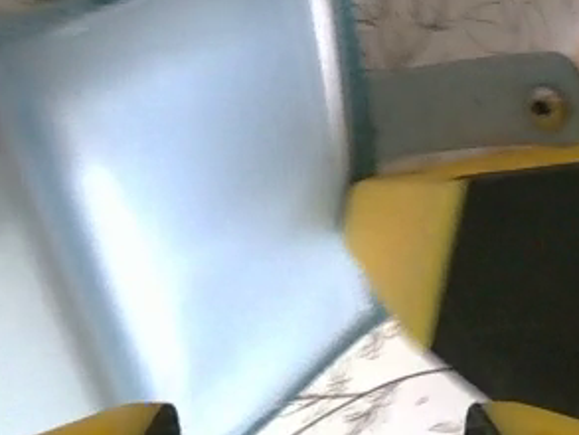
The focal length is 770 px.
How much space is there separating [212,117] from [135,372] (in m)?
0.051

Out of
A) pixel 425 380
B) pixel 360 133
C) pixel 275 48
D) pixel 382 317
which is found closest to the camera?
pixel 275 48

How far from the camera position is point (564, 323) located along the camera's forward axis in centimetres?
14.0

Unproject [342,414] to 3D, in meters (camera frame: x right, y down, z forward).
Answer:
(0.014, 0.051, 0.206)

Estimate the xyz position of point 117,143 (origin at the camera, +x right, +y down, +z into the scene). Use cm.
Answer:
(-3.1, -1.3, 13.8)

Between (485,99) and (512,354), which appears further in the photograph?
(485,99)

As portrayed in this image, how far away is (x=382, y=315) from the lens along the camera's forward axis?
0.204 m

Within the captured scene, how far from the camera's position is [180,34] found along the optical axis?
143mm

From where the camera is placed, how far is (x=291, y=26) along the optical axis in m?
0.157

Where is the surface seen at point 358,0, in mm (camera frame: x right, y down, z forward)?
(16, -50, 176)

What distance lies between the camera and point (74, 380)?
0.141 meters

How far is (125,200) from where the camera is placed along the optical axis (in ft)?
0.461

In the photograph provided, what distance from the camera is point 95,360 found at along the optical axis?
14.3 centimetres

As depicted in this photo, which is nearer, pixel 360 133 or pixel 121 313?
pixel 121 313

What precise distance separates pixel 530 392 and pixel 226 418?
65 mm

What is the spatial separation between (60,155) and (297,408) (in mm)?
93

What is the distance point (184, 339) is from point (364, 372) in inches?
2.68

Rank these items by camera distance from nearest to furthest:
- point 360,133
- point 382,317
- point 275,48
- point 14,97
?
point 14,97, point 275,48, point 360,133, point 382,317

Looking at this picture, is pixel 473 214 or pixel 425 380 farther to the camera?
pixel 425 380

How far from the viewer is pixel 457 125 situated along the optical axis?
17.1cm

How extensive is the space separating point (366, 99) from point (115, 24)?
6.4 cm

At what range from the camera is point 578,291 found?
138 mm
